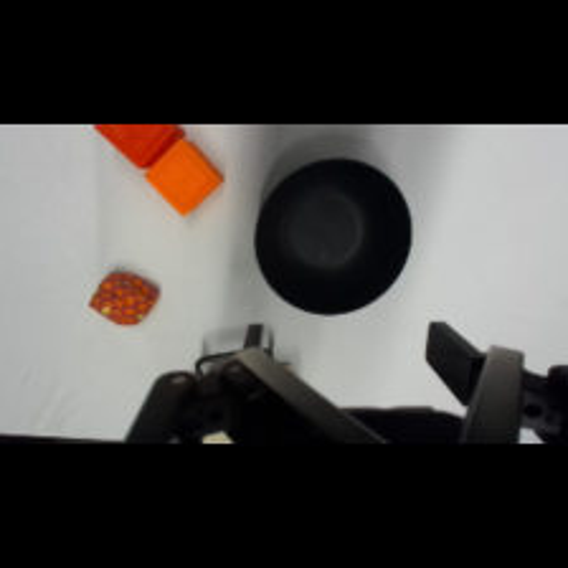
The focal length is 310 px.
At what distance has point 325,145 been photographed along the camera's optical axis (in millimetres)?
363

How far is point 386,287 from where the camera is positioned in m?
0.366

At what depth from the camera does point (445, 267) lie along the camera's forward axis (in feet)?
1.406

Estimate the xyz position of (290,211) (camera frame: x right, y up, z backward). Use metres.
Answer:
(0.006, 0.094, -0.379)

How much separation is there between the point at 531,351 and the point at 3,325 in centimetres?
77.4

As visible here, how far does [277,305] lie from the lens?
1.406 ft

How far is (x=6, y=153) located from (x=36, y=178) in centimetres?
3.6

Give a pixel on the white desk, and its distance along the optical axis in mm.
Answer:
(508, 229), 417 mm

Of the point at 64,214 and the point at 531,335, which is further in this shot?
the point at 531,335

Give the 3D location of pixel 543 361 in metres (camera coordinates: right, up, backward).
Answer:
(0.419, -0.120, -0.497)

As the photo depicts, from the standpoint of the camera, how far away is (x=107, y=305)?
0.355 metres

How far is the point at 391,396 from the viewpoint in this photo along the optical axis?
0.497 m

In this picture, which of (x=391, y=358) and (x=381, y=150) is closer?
(x=381, y=150)

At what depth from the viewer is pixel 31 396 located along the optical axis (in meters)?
0.450

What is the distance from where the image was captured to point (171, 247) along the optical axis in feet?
1.280

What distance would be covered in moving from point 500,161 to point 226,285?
383 mm

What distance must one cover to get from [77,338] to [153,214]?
21.0cm

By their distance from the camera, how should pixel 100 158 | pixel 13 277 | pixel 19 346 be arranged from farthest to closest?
pixel 19 346
pixel 13 277
pixel 100 158
